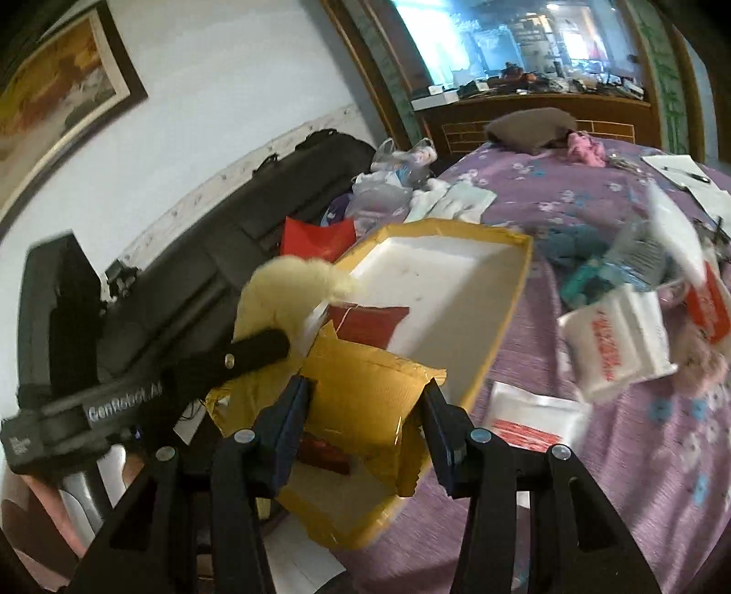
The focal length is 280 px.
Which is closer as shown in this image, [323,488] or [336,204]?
[323,488]

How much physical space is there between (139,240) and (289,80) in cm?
114.2

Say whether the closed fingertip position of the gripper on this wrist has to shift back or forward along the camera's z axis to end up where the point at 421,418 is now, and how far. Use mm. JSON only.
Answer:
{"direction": "back", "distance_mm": 28}

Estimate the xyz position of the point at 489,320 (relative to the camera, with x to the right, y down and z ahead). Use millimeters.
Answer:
(109, 9, 226)

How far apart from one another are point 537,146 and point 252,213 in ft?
3.406

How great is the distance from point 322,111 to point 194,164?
2.621 ft

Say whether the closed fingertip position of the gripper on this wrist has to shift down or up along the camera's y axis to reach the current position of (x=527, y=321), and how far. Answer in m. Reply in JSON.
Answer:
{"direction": "up", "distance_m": 0.026}

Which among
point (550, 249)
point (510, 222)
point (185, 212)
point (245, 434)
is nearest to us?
point (245, 434)

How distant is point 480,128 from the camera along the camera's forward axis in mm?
1032

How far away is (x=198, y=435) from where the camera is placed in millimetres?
755

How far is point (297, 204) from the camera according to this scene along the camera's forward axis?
1160 mm

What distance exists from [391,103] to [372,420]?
5.782 feet

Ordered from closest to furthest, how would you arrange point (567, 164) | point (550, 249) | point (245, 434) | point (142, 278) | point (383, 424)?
point (245, 434) → point (383, 424) → point (550, 249) → point (567, 164) → point (142, 278)

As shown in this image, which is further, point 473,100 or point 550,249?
point 473,100

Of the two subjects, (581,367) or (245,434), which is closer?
(245,434)

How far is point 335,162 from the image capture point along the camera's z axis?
1.243m

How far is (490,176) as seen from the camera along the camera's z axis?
432 millimetres

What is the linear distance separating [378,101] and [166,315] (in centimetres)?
152.5

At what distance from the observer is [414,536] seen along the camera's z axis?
0.128m

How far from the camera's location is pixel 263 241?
42.20 inches

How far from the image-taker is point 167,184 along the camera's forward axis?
95.0 centimetres

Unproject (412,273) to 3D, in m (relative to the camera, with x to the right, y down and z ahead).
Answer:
(0.055, -0.039, 0.303)

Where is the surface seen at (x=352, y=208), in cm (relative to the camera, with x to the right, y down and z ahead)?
(-4.0, -38.5, 102.2)

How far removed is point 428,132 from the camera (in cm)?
125.3

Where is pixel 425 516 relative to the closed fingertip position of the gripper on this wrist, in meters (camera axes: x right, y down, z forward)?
(0.038, 0.091, 0.007)

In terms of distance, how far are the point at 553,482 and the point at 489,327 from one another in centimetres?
18.2

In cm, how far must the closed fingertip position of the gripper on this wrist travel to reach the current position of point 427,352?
11.3
